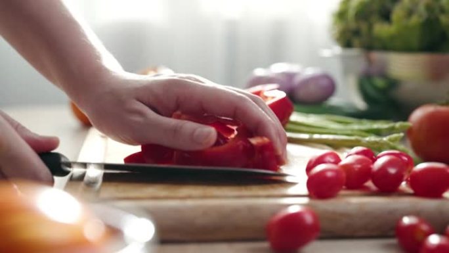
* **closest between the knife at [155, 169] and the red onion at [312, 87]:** The knife
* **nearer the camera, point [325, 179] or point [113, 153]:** Point [325, 179]
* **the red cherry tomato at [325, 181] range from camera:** 84.4 cm
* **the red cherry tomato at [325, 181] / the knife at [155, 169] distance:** 13.8 cm
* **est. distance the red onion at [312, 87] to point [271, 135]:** 52.2 cm
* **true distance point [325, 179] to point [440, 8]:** 57.8 cm
